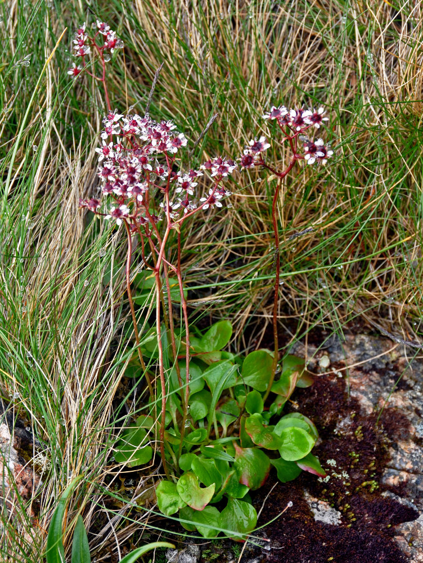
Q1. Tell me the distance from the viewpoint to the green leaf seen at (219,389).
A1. 31.3 cm.

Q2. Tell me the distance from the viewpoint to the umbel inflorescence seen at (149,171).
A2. 30.3 cm.

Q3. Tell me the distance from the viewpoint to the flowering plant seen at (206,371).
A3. 32.5 cm.

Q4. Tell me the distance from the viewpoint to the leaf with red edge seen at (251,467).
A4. 30.5 cm.

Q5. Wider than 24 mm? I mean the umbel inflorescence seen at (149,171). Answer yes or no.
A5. Yes.

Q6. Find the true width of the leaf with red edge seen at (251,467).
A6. 1.5 cm.

